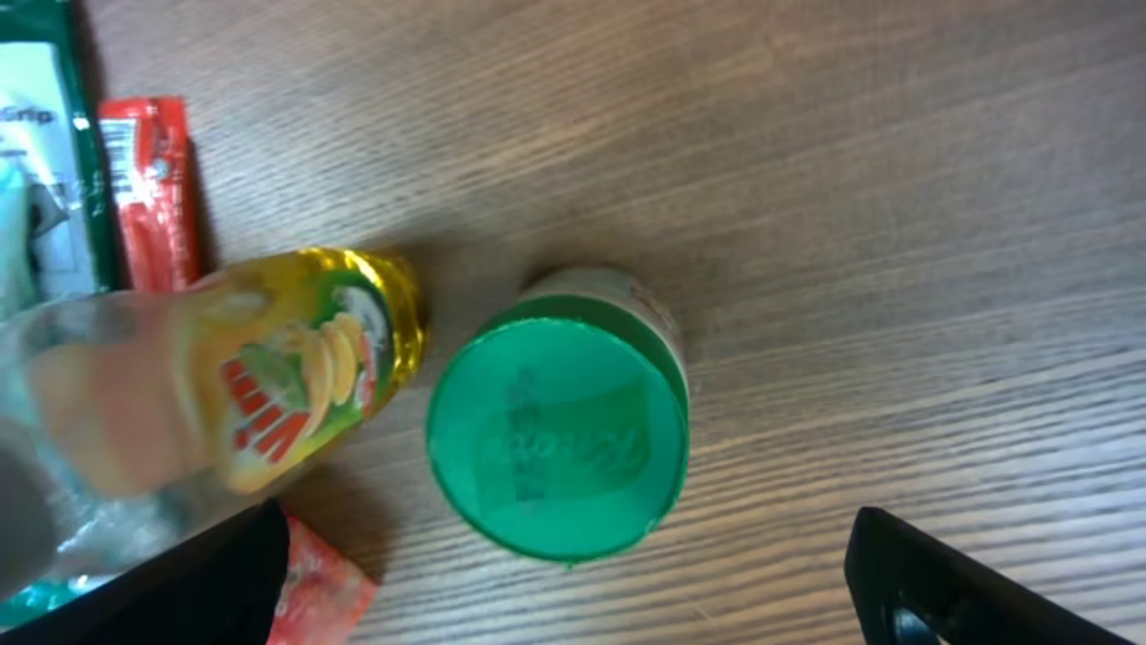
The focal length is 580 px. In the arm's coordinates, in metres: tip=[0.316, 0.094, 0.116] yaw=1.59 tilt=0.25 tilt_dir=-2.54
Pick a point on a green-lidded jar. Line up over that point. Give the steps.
Green-lidded jar: at (559, 405)
Where the gripper would land: (589, 442)
Gap right in the picture: about -0.008 m
Gap up in the picture: about 0.008 m
Picture right, in the arm's axes = (cos(yaw), sin(yaw)) = (cos(1.59), sin(1.59)) = (-0.019, 1.000)
Picture up, in the arm's axes = (-sin(yaw), cos(yaw)) = (-1.000, -0.019)
Move = gap right * picture right + gap up * picture up = -0.008 * (-0.019, 1.000) + 0.008 * (-1.000, -0.019) = (-0.008, -0.008) m
Goal = tip + move = (0.316, 0.094) + (-0.008, -0.008) = (0.308, 0.086) m
Length of the move = sqrt((-0.008)^2 + (-0.008)^2) = 0.011 m
Lined up before moving (within 0.02 m)? 0.011 < 0.02, so yes
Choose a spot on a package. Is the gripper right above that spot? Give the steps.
Package: at (140, 122)
Where the gripper would land: (589, 442)
Gap right in the picture: about -0.185 m
Gap up in the picture: about 0.081 m
Picture right, in the arm's axes = (cos(yaw), sin(yaw)) = (cos(1.59), sin(1.59)) = (-0.019, 1.000)
Picture up, in the arm's axes = (-sin(yaw), cos(yaw)) = (-1.000, -0.019)
Move = gap right * picture right + gap up * picture up = -0.185 * (-0.019, 1.000) + 0.081 * (-1.000, -0.019) = (-0.077, -0.187) m
Goal = tip + move = (0.316, 0.094) + (-0.077, -0.187) = (0.239, -0.093) m
Length of the move = sqrt((-0.077)^2 + (-0.187)^2) = 0.202 m
Lined up (within 0.02 m)? 0.202 >= 0.02, so no
